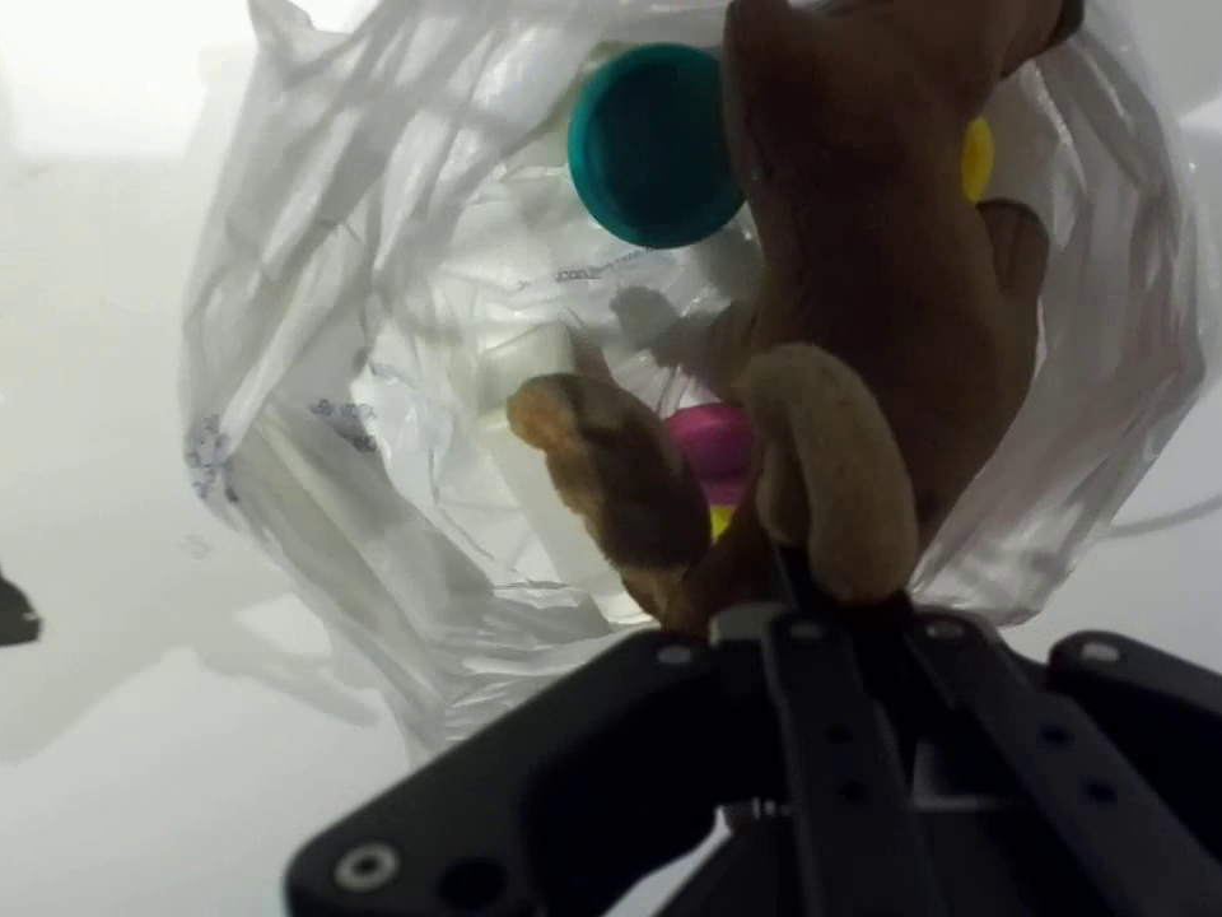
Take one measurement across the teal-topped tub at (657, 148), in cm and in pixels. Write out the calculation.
True size ≈ 4.9 cm
Edge pixels: (631, 47), (668, 249)
Apparent size = √((668 − 631)² + (249 − 47)²) = 205 px
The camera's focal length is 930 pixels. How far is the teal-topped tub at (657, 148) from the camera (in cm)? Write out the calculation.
Depth = focal length × true size / apparent size = 930 × 4.9 / 205 = 22.2 cm
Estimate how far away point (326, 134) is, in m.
0.240
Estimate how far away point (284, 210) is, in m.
0.237
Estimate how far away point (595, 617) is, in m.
0.343
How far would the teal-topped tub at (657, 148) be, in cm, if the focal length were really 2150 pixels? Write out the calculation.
Depth = focal length × true size / apparent size = 2150 × 4.9 / 205 = 51.4 cm
